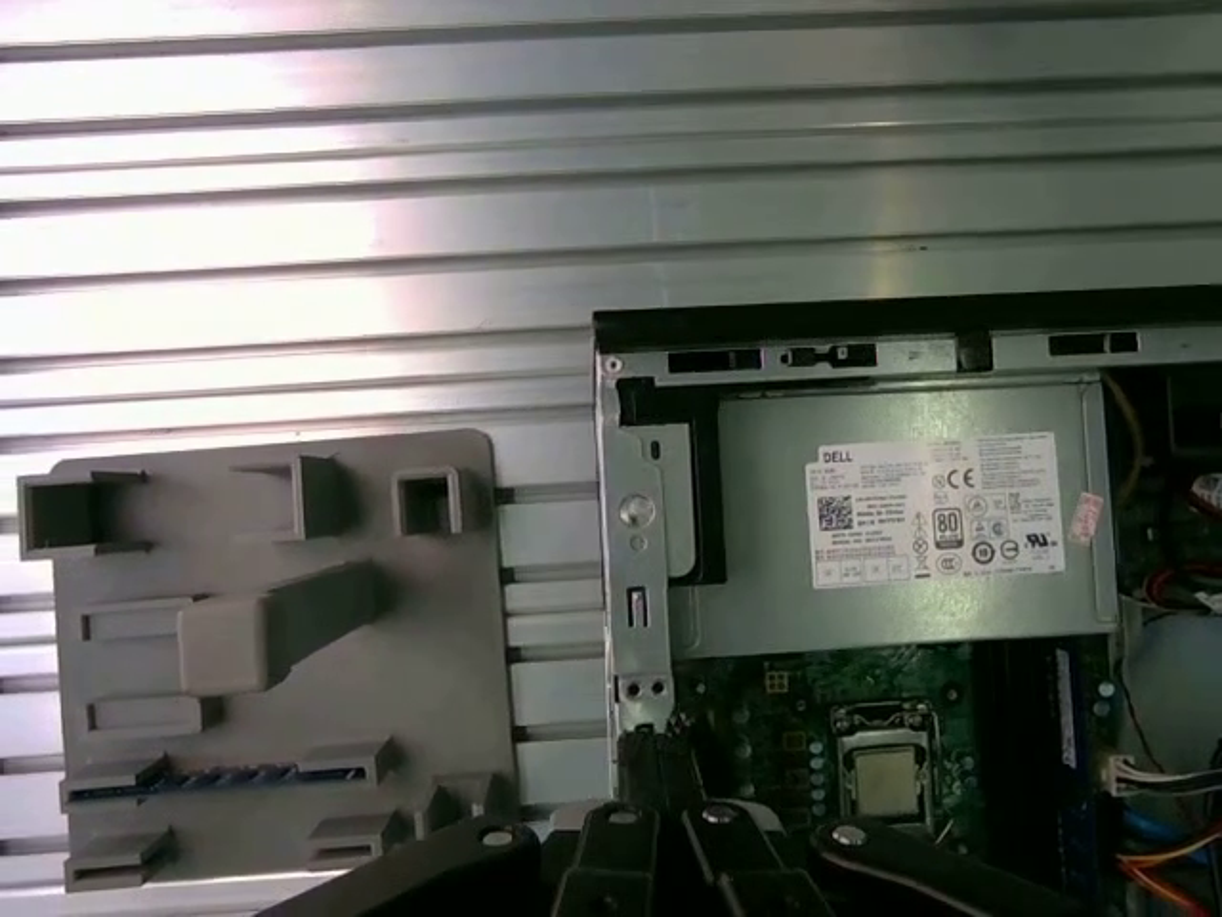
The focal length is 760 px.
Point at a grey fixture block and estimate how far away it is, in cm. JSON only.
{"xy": [239, 640], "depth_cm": 23.3}
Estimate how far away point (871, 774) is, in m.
0.358
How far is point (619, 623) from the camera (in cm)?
21.0
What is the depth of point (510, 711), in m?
0.376
